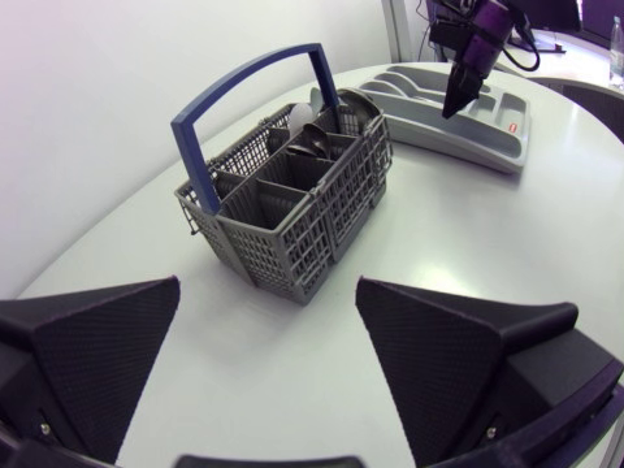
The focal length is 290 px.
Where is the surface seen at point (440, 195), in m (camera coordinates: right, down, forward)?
(0.177, -0.049, 0.376)

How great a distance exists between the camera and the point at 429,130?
0.405 m

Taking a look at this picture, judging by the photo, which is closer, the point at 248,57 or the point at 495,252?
the point at 495,252

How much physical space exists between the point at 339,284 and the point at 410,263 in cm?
8.2

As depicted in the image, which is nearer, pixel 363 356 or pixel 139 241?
pixel 363 356

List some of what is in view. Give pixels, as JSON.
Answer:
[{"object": "basket", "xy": [295, 195]}]

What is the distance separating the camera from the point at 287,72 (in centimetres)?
78.0

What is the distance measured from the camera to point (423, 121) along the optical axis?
48.4cm

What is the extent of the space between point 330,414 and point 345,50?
109.6 centimetres

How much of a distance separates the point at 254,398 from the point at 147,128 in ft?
1.879

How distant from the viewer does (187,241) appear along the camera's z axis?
1.350ft

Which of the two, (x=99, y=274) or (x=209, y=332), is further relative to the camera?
(x=99, y=274)

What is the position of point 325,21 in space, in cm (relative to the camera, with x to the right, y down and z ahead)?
(7.3, -71.0, 80.9)

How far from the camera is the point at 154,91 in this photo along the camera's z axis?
514 mm

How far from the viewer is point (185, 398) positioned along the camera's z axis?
0.246 metres

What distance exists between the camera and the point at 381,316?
0.306 feet

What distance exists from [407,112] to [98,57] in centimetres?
61.5

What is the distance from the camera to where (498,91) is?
481 mm
